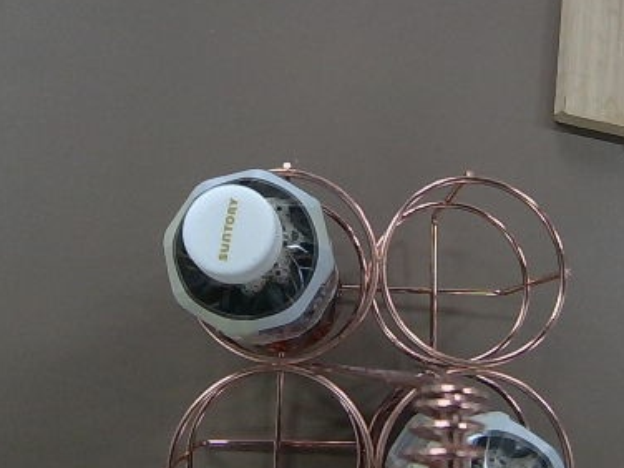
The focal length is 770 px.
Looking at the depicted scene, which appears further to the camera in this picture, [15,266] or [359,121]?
[359,121]

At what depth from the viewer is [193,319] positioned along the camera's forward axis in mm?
462

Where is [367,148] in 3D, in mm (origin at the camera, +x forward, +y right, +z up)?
(499, 36, 56)

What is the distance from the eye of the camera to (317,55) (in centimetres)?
51.1

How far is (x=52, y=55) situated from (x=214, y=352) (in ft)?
0.69

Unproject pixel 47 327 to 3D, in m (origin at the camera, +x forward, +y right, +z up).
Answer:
(0.452, -0.149, -0.052)

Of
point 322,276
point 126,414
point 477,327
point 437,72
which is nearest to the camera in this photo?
point 322,276

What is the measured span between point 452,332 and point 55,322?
23.3 centimetres

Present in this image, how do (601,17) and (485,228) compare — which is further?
(601,17)

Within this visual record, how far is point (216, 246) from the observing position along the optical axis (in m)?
0.28

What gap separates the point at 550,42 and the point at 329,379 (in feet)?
0.93

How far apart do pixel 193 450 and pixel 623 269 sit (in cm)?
29.3

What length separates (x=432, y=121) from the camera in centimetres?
50.9

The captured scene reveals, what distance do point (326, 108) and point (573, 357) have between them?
8.82 inches

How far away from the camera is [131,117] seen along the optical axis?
486 mm

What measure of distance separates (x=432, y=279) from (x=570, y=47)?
19.3cm

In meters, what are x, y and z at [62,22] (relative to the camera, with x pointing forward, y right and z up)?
(0.495, -0.159, 0.135)

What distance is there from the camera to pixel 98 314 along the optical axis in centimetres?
45.7

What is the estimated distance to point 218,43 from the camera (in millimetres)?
504

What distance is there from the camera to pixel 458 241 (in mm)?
491

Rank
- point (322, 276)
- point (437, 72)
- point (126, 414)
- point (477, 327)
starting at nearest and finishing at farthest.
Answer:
point (322, 276), point (126, 414), point (477, 327), point (437, 72)

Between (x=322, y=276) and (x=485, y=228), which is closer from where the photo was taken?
(x=322, y=276)

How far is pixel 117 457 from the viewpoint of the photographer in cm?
44.1
